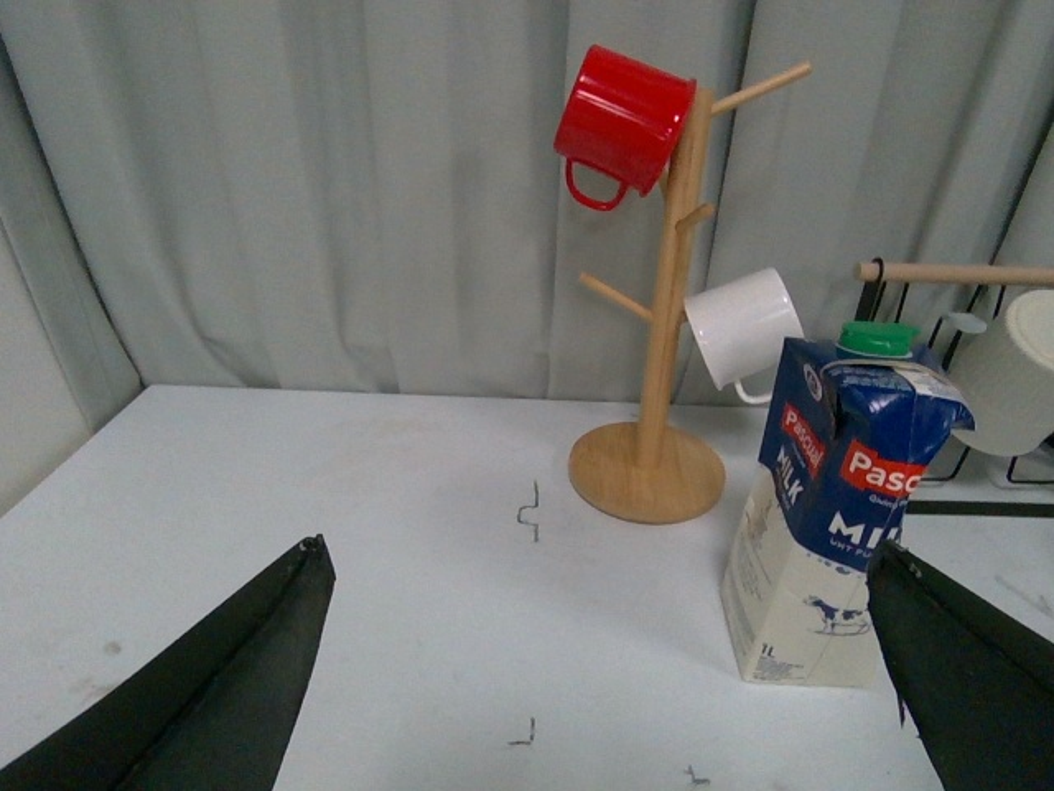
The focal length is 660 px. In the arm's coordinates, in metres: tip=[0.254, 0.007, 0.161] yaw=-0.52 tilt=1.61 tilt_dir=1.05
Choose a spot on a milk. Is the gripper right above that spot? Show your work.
Milk: at (832, 521)
Going straight down, the gripper lands: below the image
Error right in the image ≈ 0.132 m
Error up in the image ≈ 0.153 m
Image right, in the arm's axes = (cos(yaw), sin(yaw)) = (cos(-0.52), sin(-0.52)) = (0.868, -0.497)
Image up, in the arm's axes = (-sin(yaw), cos(yaw)) = (0.497, 0.868)
Move = error right × image right + error up × image up = 0.132 × (0.868, -0.497) + 0.153 × (0.497, 0.868) = (0.191, 0.067) m
New position = tip + move = (0.254, 0.007) + (0.191, 0.067) = (0.445, 0.074) m
Distance to move = √(0.191² + 0.067²) = 0.202 m
Lined up (within 0.02 m)? 0.202 ≥ 0.02, so no
